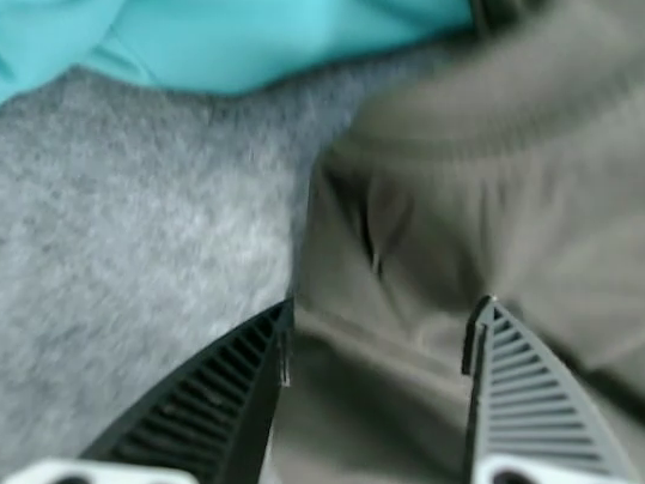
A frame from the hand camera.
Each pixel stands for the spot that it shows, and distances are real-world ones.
**Question:** The spot at pixel 230,418 and the spot at pixel 280,6: distance?
**Answer:** 9.8 centimetres

**Question:** How far does the camera sit from the spot at pixel 30,314?
**Answer:** 15.5 centimetres

**Question:** depth from camera for the spot at pixel 230,418
**Answer:** 9.5 centimetres

**Question:** Where along the depth axis is the spot at pixel 280,6, counting from the camera?
**Answer:** 13.5 centimetres

**Question:** Under 20 centimetres from the camera, the spot at pixel 36,131? Reply YES or NO.
**Answer:** YES

